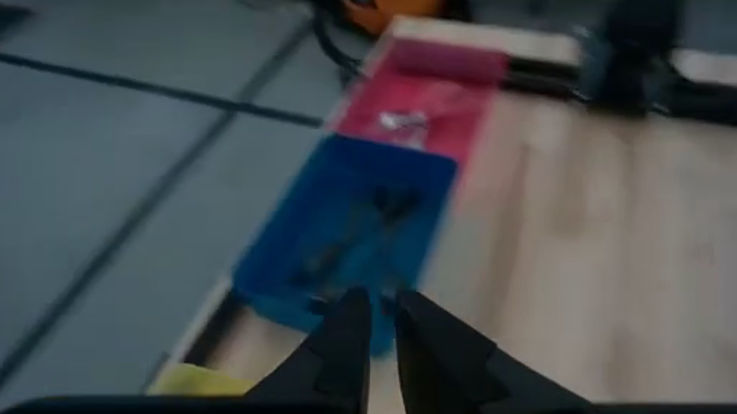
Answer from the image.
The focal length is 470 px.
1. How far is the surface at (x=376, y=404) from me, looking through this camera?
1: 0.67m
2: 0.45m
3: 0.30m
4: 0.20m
2: 0.45m
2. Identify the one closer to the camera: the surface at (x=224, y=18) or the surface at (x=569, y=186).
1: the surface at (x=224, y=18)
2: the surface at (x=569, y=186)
2: the surface at (x=569, y=186)
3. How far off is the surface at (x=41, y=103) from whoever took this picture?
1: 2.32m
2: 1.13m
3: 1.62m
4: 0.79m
1: 2.32m
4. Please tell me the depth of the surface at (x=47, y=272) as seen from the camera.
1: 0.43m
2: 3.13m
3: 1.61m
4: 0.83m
3: 1.61m
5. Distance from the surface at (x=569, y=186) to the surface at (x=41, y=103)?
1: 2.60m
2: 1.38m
1: 2.60m
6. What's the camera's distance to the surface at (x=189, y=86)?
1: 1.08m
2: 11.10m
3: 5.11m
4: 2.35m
4: 2.35m
